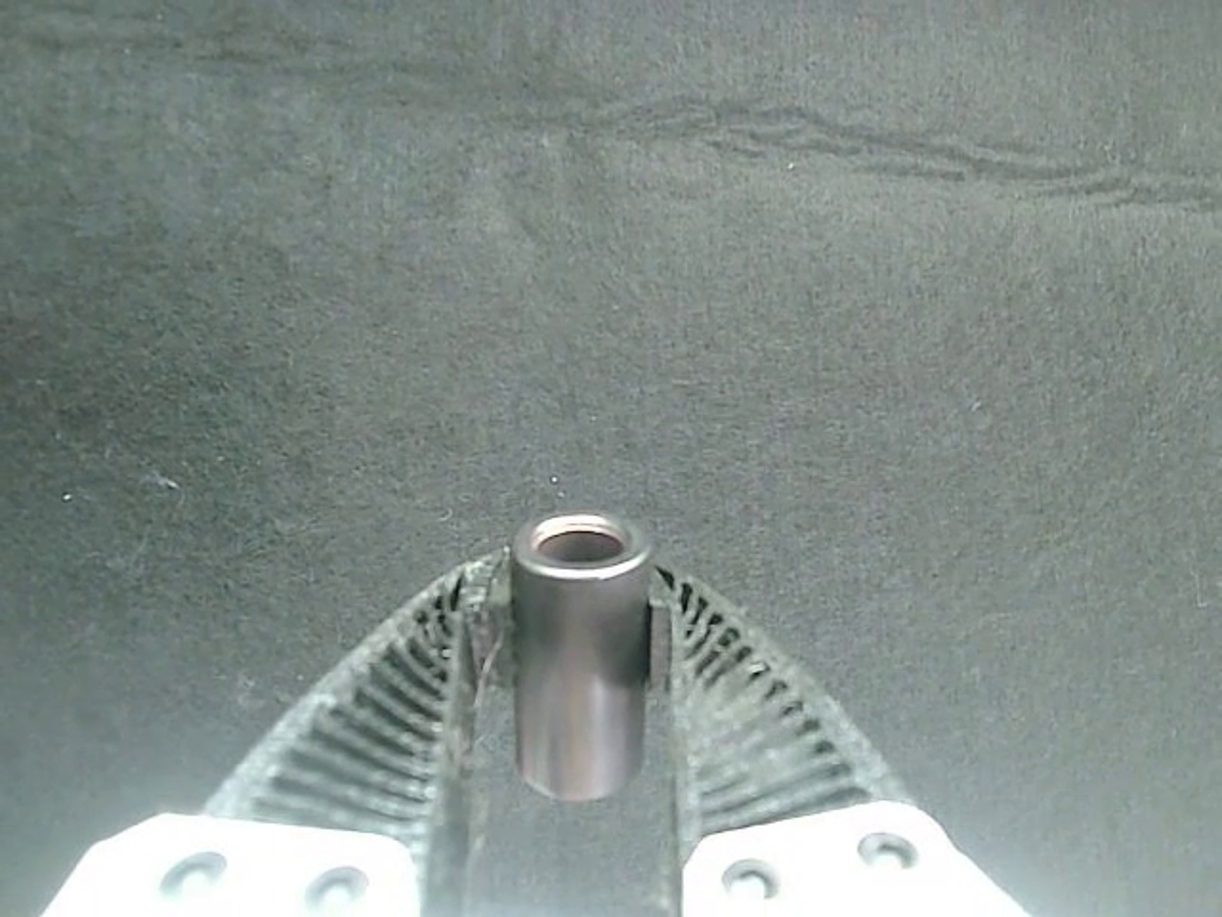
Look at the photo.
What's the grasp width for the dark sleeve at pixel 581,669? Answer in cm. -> My estimate is 2.0 centimeters.
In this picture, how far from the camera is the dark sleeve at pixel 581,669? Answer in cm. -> Its depth is about 12.1 centimeters.
